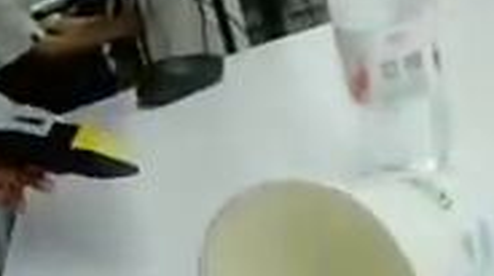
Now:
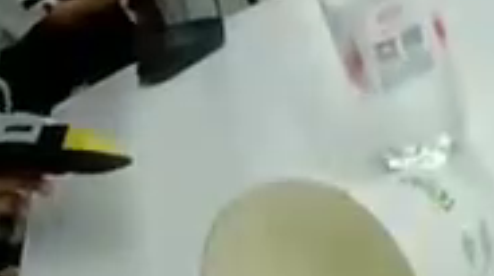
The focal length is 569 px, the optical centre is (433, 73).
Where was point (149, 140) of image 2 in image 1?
[148, 154]
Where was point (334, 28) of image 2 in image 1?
[343, 48]
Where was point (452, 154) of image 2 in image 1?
[442, 169]
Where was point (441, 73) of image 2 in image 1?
[435, 100]
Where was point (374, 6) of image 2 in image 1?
[383, 30]
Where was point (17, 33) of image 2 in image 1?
[2, 60]
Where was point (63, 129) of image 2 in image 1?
[73, 129]
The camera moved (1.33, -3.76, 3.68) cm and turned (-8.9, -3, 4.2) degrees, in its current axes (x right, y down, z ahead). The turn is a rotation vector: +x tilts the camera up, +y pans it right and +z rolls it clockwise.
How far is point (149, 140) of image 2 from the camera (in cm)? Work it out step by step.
In image 1: (148, 154)
Lens distortion: too large to triangulate
Estimated depth ≈ 41.7 cm
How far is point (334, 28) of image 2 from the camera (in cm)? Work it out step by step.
In image 1: (343, 48)
Lens distortion: small
Corrected for the turn = (343, 48) rotated by (8.9, 3, -4.2) degrees = (367, -36)
Shift in y = -36 - 28 = -64 px
Pixels from centre = -36 - 73 = -109 px
Depth = (focal length × move down - pixels from centre × move ahead) / shift = (569 × (-3.76) - (-109) × 3.68) / (-64) = (-2139.44 - (-401.12)) / (-64) = -1738.32 / (-64) = 27.2 cm
